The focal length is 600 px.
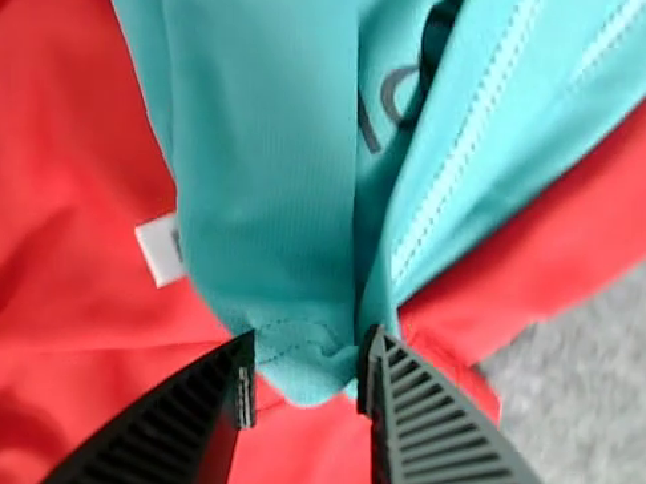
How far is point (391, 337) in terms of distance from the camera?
0.12 meters

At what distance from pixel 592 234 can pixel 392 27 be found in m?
0.07

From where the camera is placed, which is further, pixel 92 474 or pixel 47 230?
pixel 47 230

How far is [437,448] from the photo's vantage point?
9.2 centimetres

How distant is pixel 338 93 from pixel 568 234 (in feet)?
0.23

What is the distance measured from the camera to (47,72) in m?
0.14

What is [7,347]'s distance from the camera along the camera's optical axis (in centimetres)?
14.9

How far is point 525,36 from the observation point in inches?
5.29

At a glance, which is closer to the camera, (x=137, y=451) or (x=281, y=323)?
(x=137, y=451)

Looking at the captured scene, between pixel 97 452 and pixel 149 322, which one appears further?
pixel 149 322

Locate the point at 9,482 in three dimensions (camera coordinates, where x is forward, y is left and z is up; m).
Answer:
(0.162, 0.088, -0.067)

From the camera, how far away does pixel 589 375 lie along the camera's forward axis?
0.18 m

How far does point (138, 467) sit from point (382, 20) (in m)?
0.10

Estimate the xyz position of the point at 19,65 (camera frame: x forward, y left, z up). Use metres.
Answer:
(0.138, 0.071, 0.041)

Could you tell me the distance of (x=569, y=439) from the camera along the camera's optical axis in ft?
0.59

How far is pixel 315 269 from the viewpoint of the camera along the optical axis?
14.1 centimetres

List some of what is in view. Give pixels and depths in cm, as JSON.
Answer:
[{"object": "small white label", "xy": [161, 251], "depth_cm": 15.0}, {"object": "teal shirt", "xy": [271, 141], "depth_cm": 13.1}]

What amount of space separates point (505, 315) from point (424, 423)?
2.75 inches
